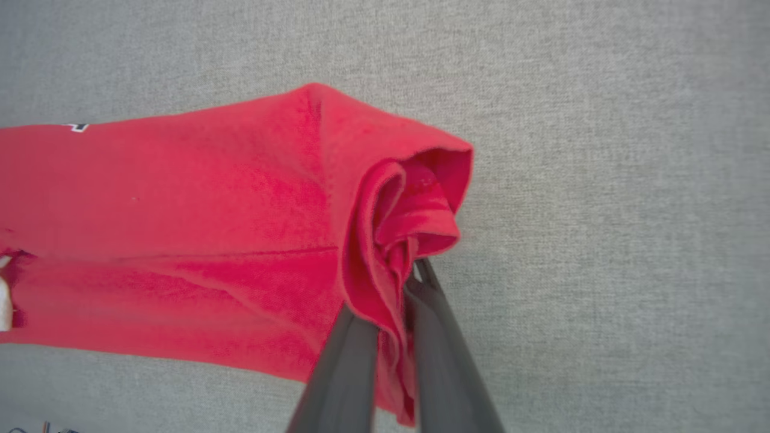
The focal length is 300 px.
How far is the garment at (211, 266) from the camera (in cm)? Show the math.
Actual size ~ 14.6 cm
Endpoints: (193, 360), (245, 102)
Apparent size = sqrt((245 - 193)**2 + (360 - 102)**2) = 263 px
Depth = focal length * actual size / apparent size = 300 * 14.6 / 263 = 16.7 cm
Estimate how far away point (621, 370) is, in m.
0.121
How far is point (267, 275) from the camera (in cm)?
14.7
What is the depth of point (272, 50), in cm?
15.5
